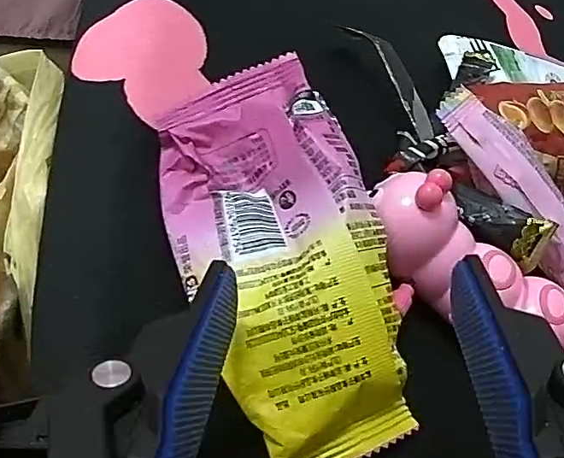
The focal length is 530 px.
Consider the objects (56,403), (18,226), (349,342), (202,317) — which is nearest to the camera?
(56,403)

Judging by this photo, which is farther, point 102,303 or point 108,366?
point 102,303

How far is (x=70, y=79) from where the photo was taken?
0.635 feet

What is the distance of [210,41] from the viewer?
0.225 m

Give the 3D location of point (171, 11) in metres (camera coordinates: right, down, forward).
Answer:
(-0.054, -0.099, 0.226)

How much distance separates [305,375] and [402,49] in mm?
204

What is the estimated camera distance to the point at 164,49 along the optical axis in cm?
21.1

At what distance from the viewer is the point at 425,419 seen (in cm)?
15.4

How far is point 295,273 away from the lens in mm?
142

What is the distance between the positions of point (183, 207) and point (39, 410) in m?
0.090

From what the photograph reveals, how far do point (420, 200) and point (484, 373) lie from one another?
78 millimetres

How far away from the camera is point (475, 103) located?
188 millimetres

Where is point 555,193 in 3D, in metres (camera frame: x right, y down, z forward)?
(0.105, -0.011, 0.183)

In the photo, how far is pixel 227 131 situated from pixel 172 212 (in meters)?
0.033

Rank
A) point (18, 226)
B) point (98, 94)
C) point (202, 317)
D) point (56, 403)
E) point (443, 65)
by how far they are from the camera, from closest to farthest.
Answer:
point (56, 403) < point (202, 317) < point (18, 226) < point (98, 94) < point (443, 65)

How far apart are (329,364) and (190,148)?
8.3cm

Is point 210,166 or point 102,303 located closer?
point 102,303

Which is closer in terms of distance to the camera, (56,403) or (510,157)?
(56,403)

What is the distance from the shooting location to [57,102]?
0.193m

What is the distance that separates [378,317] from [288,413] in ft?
0.115

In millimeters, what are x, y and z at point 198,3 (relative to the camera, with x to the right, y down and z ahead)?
(-43, -108, 238)

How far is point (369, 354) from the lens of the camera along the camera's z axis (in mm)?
136

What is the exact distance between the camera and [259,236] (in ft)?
0.494
